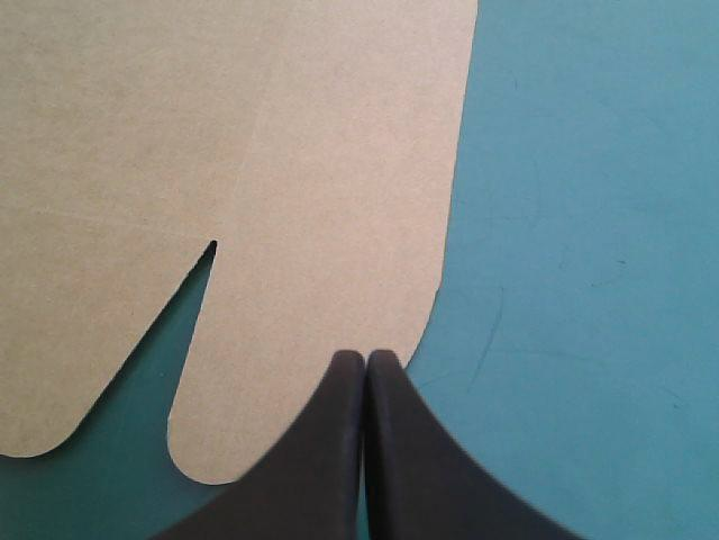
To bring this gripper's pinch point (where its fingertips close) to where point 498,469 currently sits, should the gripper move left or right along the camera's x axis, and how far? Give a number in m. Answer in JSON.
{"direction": "right", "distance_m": 0.049}

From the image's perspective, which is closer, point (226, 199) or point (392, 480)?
point (392, 480)

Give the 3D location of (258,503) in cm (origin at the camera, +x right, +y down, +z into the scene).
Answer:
(-1.2, 3.0, 6.5)

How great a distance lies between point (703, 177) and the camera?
26.3 cm

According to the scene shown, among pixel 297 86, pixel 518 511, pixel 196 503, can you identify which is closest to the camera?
pixel 518 511

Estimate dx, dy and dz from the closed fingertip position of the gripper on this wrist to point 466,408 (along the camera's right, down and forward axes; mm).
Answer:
(40, 31, 91)

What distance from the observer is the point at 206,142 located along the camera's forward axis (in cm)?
25.6

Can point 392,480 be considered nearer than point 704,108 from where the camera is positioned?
Yes

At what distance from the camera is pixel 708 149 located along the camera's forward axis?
270mm

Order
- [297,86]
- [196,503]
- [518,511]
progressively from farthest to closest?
[297,86] → [196,503] → [518,511]

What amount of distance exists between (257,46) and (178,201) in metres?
0.093

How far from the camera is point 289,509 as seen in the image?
0.064 m

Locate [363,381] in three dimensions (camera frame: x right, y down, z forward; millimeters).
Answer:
(1, 25, 102)

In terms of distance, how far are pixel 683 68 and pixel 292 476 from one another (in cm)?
30.7

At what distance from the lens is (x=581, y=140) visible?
262 millimetres

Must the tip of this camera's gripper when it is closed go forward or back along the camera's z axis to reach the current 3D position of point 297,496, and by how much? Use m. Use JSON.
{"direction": "back", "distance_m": 0.055}

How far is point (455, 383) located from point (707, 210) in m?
0.144

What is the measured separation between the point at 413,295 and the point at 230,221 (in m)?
0.084

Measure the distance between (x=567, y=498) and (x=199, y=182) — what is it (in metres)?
0.193

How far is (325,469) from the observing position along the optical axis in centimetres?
7.4

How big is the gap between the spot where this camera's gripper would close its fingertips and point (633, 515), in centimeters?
13.9

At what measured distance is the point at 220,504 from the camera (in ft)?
0.215

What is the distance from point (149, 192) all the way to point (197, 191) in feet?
0.064

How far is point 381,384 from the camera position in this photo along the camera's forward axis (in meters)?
0.101

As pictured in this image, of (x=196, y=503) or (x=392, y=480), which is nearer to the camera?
(x=392, y=480)

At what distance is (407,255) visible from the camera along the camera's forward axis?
237mm

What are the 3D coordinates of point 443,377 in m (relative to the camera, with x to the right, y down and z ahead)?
(0.033, 0.052, 0.218)
